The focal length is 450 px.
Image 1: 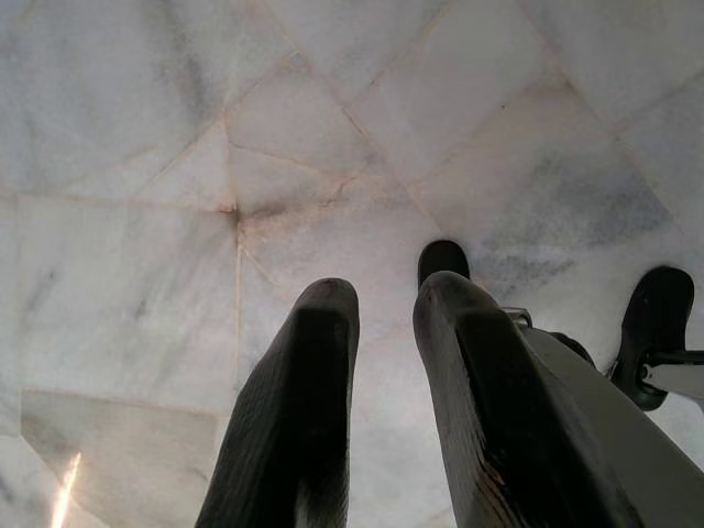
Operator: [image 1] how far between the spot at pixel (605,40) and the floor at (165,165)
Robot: Roughly 64.0 cm.
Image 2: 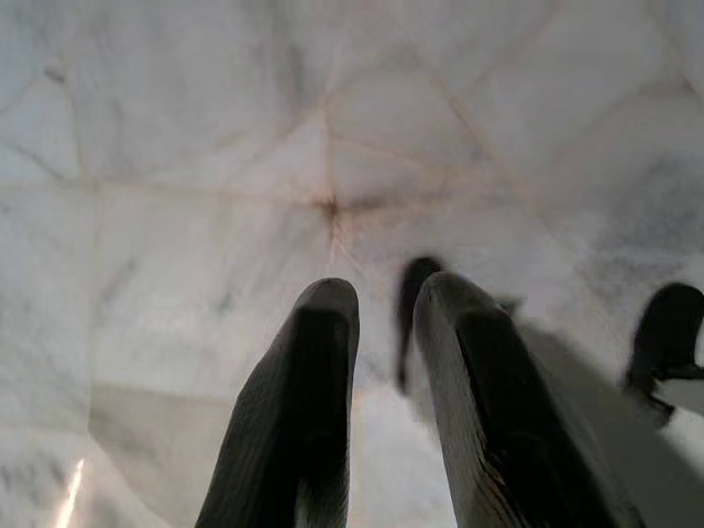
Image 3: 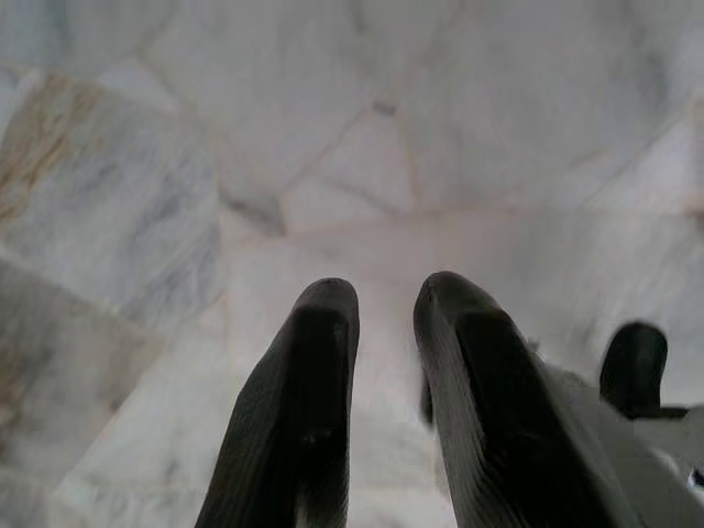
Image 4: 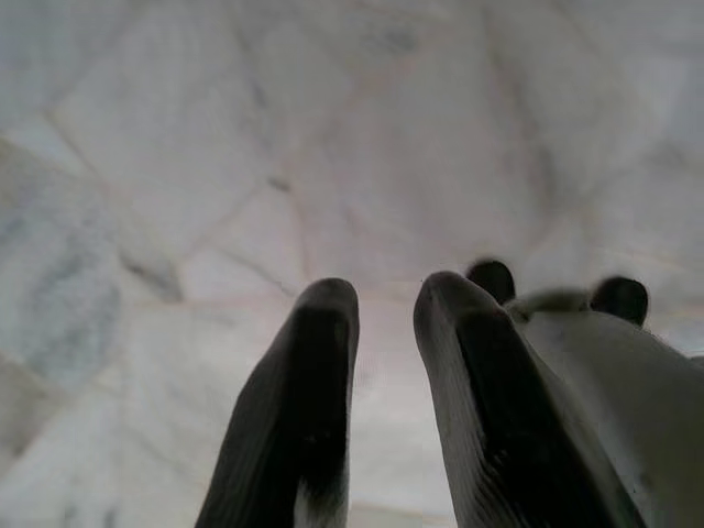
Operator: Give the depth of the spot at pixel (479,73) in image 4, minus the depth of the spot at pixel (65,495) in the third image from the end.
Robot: -15.6 cm.
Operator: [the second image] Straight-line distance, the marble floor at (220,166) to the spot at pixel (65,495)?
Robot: Roughly 62.7 cm.
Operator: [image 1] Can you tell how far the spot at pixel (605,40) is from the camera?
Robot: Roughly 58.8 cm.
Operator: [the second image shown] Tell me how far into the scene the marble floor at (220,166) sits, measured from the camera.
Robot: Roughly 66.5 cm.
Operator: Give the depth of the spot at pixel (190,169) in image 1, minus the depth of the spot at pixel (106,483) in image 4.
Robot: -10.6 cm.
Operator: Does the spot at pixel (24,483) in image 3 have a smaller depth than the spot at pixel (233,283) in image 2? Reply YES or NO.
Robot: NO.
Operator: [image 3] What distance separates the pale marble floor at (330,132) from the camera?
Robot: Roughly 67.1 cm.
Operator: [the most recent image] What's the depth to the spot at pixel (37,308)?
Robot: Roughly 76.2 cm.
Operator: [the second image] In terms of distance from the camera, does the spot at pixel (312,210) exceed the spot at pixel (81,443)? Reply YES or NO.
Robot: NO.
